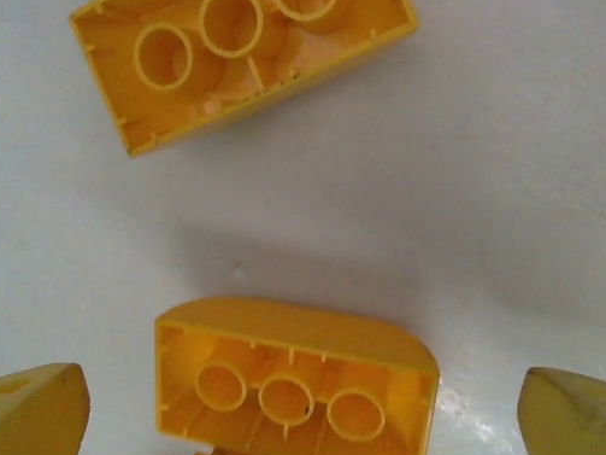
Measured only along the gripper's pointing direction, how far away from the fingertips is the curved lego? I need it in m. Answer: roughly 0.010 m
